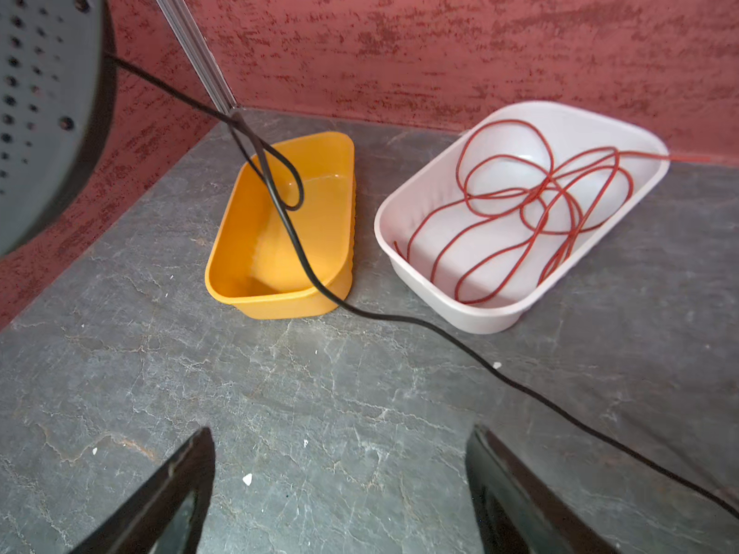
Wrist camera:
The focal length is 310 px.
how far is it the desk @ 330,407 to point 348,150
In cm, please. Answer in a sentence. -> The segment joining the desk @ 330,407 and point 348,150 has a length of 29.2 cm.
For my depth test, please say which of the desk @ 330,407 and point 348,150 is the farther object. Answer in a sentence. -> Of the desk @ 330,407 and point 348,150, the one sitting further away is point 348,150.
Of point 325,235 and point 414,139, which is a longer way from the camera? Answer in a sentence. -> For point 325,235 versus point 414,139, the deeper object is point 414,139.
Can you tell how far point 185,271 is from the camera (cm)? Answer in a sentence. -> The distance between the lens and point 185,271 is 42.8 cm.
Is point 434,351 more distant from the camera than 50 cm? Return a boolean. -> false
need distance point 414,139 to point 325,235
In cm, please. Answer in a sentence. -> Going straight from point 414,139 to point 325,235 covers 20.2 cm.
